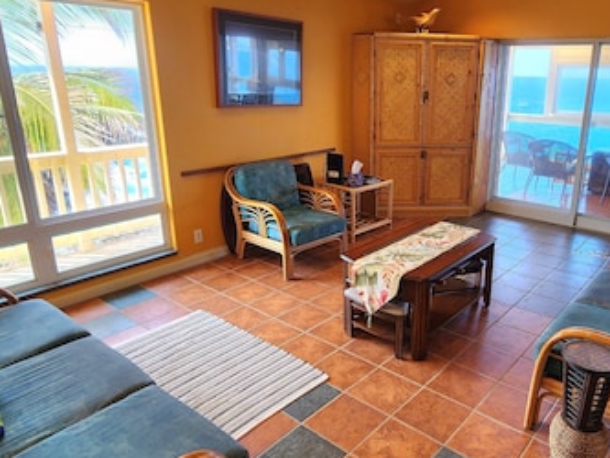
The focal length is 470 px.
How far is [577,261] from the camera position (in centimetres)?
387

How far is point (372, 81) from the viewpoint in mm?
4975

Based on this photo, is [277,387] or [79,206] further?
[79,206]

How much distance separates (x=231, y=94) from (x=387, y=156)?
74.5 inches

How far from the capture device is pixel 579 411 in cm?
158

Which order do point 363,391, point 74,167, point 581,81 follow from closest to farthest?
point 363,391
point 74,167
point 581,81

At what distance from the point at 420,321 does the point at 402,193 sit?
9.56 feet

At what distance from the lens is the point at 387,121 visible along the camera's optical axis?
508 centimetres

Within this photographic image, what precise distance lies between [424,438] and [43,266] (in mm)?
2829

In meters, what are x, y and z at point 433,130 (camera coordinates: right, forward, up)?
(1.47, 5.06, 1.11)

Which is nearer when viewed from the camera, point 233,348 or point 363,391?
point 363,391

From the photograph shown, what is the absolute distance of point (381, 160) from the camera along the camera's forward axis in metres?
5.20

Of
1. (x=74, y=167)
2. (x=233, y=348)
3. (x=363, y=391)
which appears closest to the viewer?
(x=363, y=391)

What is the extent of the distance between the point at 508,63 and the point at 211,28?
3.31 m

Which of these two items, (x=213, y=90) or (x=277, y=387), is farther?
(x=213, y=90)

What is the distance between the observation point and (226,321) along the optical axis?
328 centimetres

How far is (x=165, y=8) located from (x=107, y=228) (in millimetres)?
1703

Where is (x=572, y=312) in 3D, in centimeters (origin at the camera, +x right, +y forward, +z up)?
(135, 215, -42)

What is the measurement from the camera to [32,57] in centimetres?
338

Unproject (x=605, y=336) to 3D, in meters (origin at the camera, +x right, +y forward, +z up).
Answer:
(1.19, 1.66, -0.42)

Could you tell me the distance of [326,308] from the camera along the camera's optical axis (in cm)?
336

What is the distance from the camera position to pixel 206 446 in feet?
5.17

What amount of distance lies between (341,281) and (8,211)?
7.48 feet
